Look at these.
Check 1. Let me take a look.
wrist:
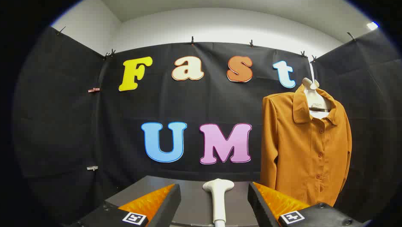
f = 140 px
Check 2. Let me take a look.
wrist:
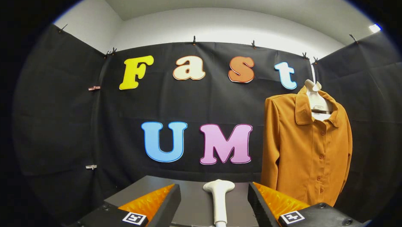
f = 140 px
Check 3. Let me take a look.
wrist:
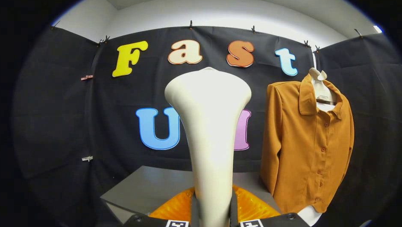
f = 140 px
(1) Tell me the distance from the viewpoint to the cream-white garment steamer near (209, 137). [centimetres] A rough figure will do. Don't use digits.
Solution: Eleven centimetres
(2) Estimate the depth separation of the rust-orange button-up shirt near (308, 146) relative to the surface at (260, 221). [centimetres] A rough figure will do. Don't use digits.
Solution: Twenty-eight centimetres
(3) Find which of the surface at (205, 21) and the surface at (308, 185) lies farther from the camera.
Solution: The surface at (205, 21)
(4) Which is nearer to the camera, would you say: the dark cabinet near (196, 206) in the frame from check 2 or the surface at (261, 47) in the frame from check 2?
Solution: The dark cabinet near (196, 206) in the frame from check 2
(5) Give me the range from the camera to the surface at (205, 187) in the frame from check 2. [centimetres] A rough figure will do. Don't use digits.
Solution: Forty-four centimetres
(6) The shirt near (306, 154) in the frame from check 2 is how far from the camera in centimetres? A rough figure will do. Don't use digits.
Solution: Thirty-five centimetres
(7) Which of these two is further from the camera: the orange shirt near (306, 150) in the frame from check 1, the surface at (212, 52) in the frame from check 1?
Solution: The surface at (212, 52) in the frame from check 1
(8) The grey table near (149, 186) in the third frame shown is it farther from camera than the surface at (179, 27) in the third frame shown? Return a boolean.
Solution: False
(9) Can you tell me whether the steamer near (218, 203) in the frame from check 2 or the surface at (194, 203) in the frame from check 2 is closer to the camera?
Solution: The steamer near (218, 203) in the frame from check 2
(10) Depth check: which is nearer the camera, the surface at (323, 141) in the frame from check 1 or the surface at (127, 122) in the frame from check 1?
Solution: The surface at (323, 141) in the frame from check 1
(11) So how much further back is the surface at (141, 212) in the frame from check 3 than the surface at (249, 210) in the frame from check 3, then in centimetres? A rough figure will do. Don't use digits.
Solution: Eighteen centimetres
